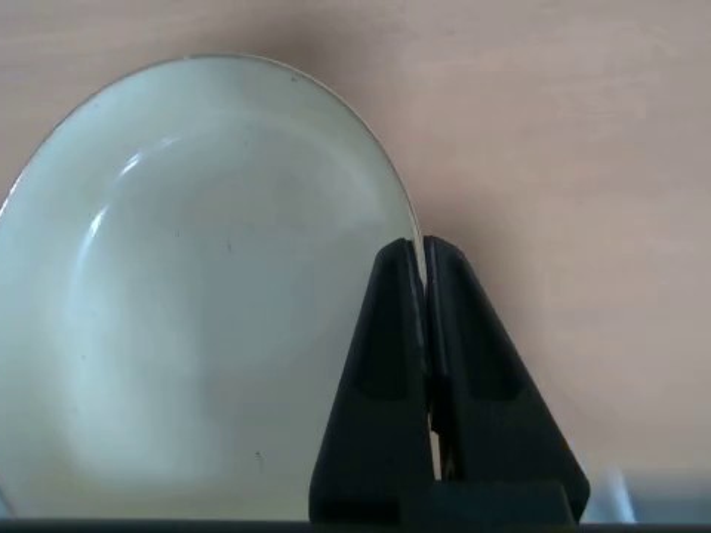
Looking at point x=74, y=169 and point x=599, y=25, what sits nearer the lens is point x=74, y=169.
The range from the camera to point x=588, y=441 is 16 cm.
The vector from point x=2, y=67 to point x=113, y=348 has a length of 22 cm.
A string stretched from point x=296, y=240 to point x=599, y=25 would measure 16 cm.
